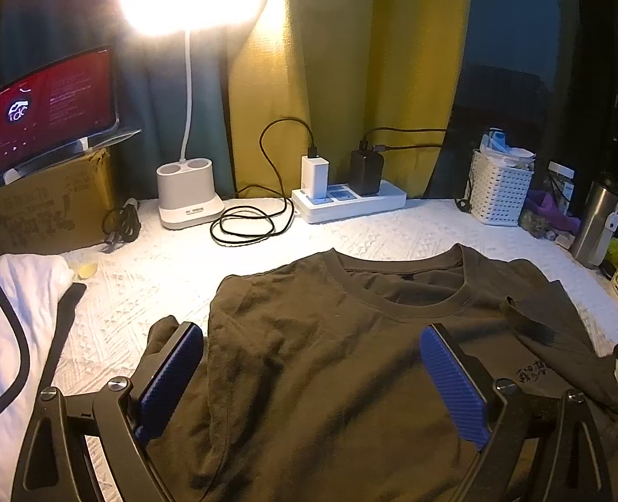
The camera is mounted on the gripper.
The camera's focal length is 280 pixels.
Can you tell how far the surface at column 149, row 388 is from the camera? 6.6 centimeters
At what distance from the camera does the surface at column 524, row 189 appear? 38.6 centimeters
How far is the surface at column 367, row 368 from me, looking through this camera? 21.0 centimeters
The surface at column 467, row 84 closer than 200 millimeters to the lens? no
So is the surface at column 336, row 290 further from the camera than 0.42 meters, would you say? no
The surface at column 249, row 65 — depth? 32.0 centimeters
